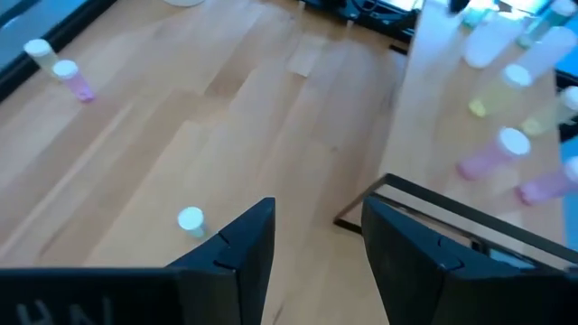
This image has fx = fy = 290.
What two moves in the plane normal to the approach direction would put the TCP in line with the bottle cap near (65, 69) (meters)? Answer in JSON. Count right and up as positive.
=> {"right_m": -0.316, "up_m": 0.044}
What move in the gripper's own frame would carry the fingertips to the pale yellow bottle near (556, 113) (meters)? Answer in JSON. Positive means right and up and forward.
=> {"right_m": 0.271, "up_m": 0.002, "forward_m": 0.212}
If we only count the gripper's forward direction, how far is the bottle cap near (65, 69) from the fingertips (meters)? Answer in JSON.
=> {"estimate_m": 0.312}
